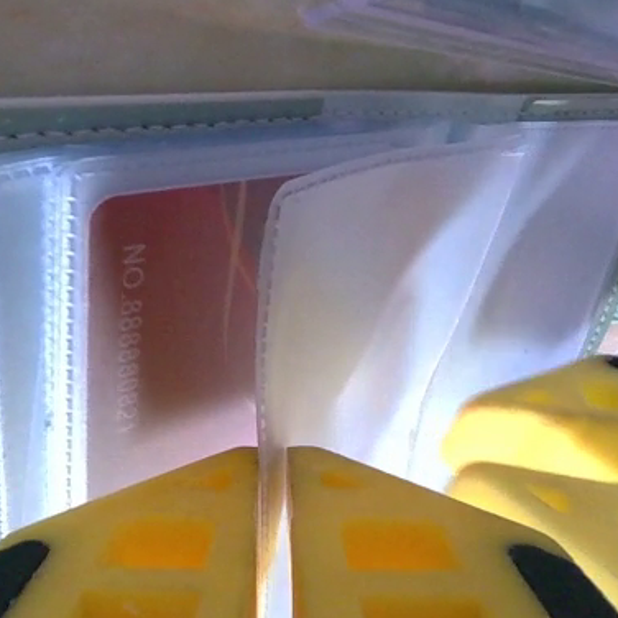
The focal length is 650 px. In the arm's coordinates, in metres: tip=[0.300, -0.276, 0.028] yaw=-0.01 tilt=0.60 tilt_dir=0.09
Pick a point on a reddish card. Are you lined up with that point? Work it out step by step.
Reddish card: at (170, 319)
Where the gripper would land if it went straight down: (262, 424)
Offset right in the image: about -0.013 m
Offset up in the image: about 0.023 m
Image right, in the arm's axes = (cos(yaw), sin(yaw)) = (cos(-0.01), sin(-0.01)) = (1.000, -0.010)
Image up, in the arm's axes = (-sin(yaw), cos(yaw)) = (0.010, 1.000)
Move = offset right * image right + offset up * image up = -0.013 * (1.000, -0.010) + 0.023 * (0.010, 1.000) = (-0.013, 0.023) m
Goal = tip + move = (0.300, -0.276) + (-0.013, 0.023) = (0.287, -0.253) m
Length of the move = sqrt((-0.013)^2 + 0.023^2) = 0.026 m
Lined up (within 0.02 m)? 0.026 >= 0.02, so no
